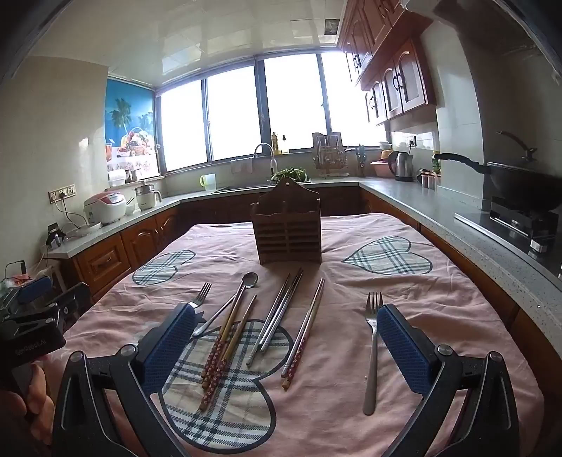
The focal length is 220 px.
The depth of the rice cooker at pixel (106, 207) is 1009 mm.
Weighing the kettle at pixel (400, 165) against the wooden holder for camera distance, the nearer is the wooden holder.
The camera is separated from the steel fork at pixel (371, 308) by 292 mm.
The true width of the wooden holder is 143 mm.
